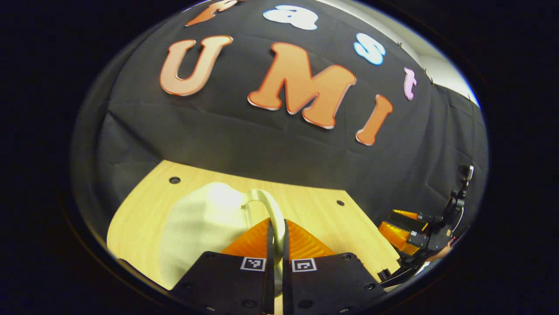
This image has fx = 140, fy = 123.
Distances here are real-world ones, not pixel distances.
The Euclidean distance from the spot at pixel 250,114 to the spot at pixel 358,112 measures fifty-three centimetres.
The distance from the camera to the spot at pixel 358,112 is fifty-nine centimetres.
The distance from the camera to the spot at pixel 250,114 is fifty-seven centimetres.
Depth-wise, the spot at pixel 205,142 exceeds the spot at pixel 243,82 by fifteen centimetres.
Of the pair the spot at pixel 279,153 and the spot at pixel 275,118, the one farther out is the spot at pixel 279,153.
The segment joining the spot at pixel 392,155 and the spot at pixel 279,153 has a length of seventy-seven centimetres.
The distance from the camera to the spot at pixel 392,155 is seventy-two centimetres.
In the real scene, the spot at pixel 275,118 and the spot at pixel 205,142 are separated by thirty-seven centimetres, point to point.
